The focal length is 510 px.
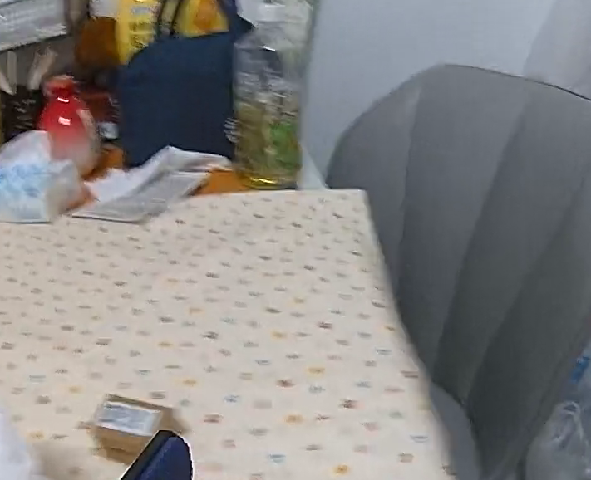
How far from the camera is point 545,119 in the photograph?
59.8cm

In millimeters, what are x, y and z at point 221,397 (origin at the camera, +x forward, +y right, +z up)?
(328, -52, -103)

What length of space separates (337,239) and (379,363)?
19.1 centimetres

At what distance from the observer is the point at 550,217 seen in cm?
55.5

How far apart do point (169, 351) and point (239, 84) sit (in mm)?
361

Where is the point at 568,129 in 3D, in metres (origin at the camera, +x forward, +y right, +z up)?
(0.560, 0.330, 0.145)

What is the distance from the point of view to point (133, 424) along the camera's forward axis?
27.0 centimetres

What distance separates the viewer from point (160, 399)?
326 mm

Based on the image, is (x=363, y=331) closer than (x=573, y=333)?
Yes

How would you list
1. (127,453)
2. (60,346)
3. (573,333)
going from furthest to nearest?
(573,333) > (60,346) > (127,453)

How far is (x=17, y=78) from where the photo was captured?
799 millimetres

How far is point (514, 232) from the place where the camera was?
0.611 metres

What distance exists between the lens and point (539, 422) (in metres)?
0.520

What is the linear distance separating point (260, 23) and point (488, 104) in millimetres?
334

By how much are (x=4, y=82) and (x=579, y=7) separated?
117.9 centimetres

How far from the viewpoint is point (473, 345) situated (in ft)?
2.195

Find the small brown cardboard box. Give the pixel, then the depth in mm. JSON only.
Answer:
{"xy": [131, 422], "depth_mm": 272}

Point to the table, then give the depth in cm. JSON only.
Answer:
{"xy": [265, 341], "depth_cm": 38.0}

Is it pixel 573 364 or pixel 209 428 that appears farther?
pixel 573 364
